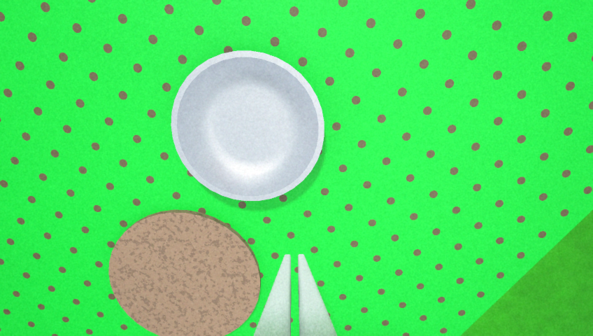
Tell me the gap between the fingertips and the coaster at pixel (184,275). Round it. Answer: 12 centimeters
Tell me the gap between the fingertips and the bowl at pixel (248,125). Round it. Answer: 9 centimeters
